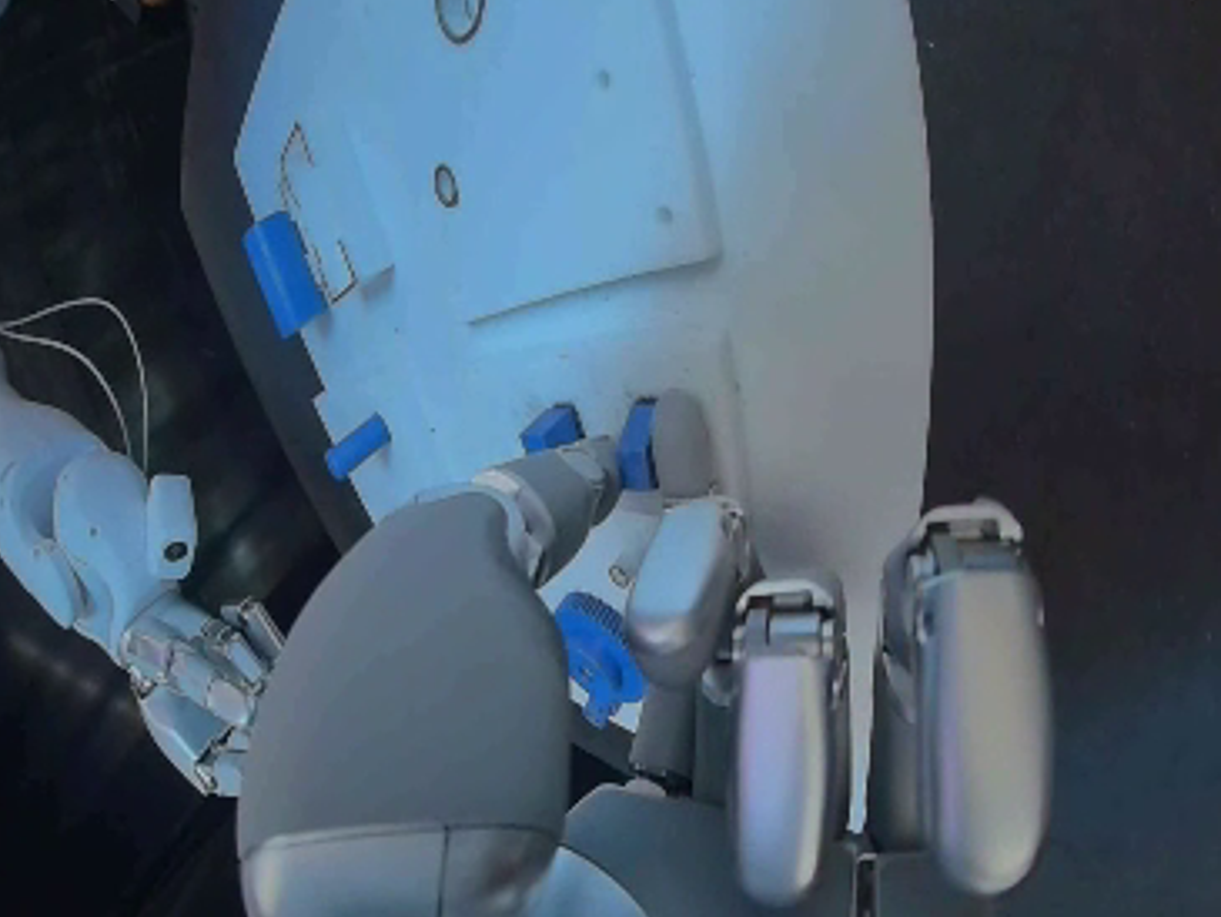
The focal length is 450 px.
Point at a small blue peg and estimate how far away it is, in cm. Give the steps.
Pixel: (597, 654)
Edge pixels: (577, 595), (618, 711)
Span in the image = sqrt((618 - 577)^2 + (711 - 595)^2) = 123 px
Real span ≈ 5.9 cm
Depth = focal length * real span / span in the image = 450 * 5.9 / 123 = 21.6 cm
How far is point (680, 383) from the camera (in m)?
0.12
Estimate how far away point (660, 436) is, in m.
0.12
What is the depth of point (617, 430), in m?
0.14
